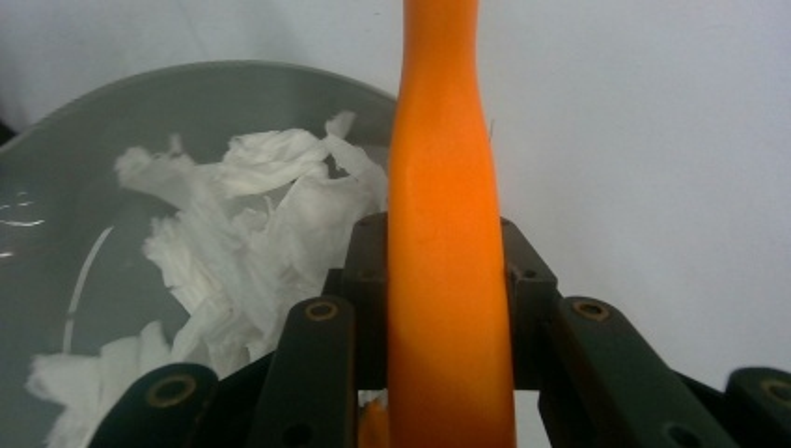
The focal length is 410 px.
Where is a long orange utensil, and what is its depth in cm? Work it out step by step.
Position in the image: (443, 213)
Opposite edges: (388, 224), (500, 223)
Apparent span = sqrt((500 - 388)^2 + (224 - 223)^2) = 112 px
Physical span ≈ 2.3 cm
Distance = focal length * physical span / apparent span = 410 * 2.3 / 112 = 8.4 cm
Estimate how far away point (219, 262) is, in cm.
15.2
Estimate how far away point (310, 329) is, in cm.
6.7
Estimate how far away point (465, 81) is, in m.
0.092
